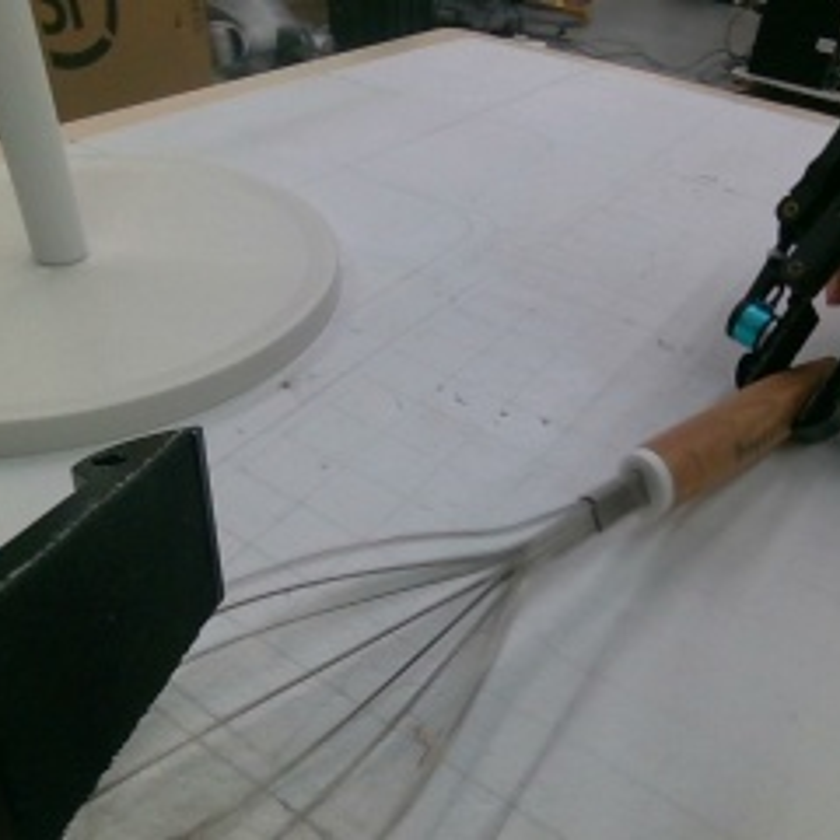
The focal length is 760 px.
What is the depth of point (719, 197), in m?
0.44
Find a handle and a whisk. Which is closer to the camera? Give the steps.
Handle: pixel (708, 449), depth ≈ 21.6 cm
Whisk: pixel (288, 743), depth ≈ 15.8 cm
Compare the depths: 15.8 < 21.6
Closer to the camera: whisk
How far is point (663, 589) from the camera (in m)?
0.20
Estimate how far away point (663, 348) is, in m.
0.30
